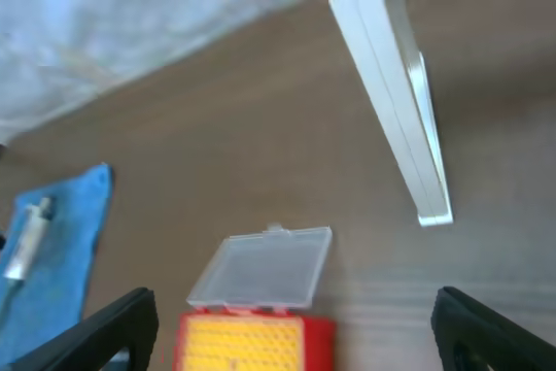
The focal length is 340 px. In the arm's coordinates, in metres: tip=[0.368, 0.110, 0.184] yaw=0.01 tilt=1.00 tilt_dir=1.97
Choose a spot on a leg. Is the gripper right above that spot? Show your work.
Leg: pixel (393, 114)
Going straight down, the gripper lands at: (424, 317)
Gap right in the picture ≈ 0.019 m (as if seen from straight overhead; perspective puts the point's pixel left of the landing spot)
Gap up in the picture ≈ 0.100 m
Picture right, in the arm's axes = (cos(yaw), sin(yaw)) = (cos(0.01), sin(0.01)) = (1.000, 0.010)
Picture up, in the arm's axes = (-sin(yaw), cos(yaw)) = (-0.010, 1.000)
Move = gap right · picture right + gap up · picture up = 0.019 · (1.000, 0.010) + 0.100 · (-0.010, 1.000) = (0.018, 0.100) m
New position = tip + move = (0.368, 0.110) + (0.018, 0.100) = (0.386, 0.210) m
Length of the move = √(0.018² + 0.100²) = 0.102 m
Lined up (within 0.02 m)? 0.102 ≥ 0.02, so no
